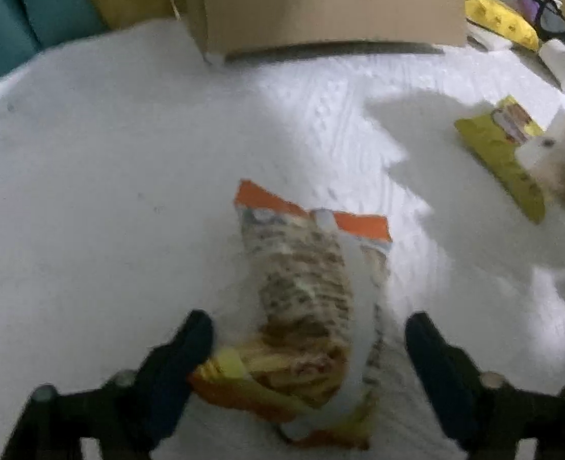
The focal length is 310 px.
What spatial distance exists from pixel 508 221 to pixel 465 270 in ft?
0.189

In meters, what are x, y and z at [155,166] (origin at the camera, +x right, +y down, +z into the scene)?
(-0.076, -0.038, 0.172)

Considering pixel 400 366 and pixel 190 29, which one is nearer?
pixel 400 366

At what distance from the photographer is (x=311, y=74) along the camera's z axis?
0.229m

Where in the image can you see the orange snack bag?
(309, 295)

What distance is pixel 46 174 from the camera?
6.65 inches

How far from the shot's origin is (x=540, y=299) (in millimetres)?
131

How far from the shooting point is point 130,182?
16.6cm

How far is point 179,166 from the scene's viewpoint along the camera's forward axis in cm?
17.2

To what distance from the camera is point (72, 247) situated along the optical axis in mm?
141

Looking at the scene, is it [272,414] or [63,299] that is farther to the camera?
[63,299]

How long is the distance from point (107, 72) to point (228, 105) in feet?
0.496

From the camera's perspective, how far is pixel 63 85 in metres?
0.233

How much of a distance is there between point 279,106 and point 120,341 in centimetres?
17.3

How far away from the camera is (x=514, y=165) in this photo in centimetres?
16.2

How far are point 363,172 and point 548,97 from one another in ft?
1.085

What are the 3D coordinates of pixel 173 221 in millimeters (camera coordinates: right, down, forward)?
(-56, -4, 152)

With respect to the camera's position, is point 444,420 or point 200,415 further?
point 200,415
